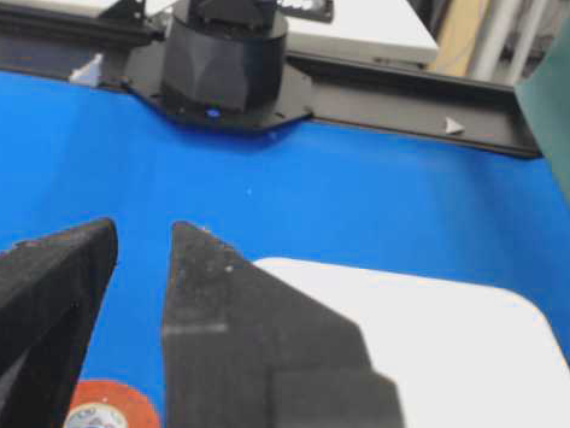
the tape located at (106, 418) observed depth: 45.8 cm
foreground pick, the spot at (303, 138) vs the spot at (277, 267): The spot at (277, 267)
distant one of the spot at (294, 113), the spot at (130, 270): The spot at (294, 113)
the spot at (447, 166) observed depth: 79.7 cm
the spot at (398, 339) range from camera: 56.5 cm
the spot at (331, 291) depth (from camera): 56.3 cm
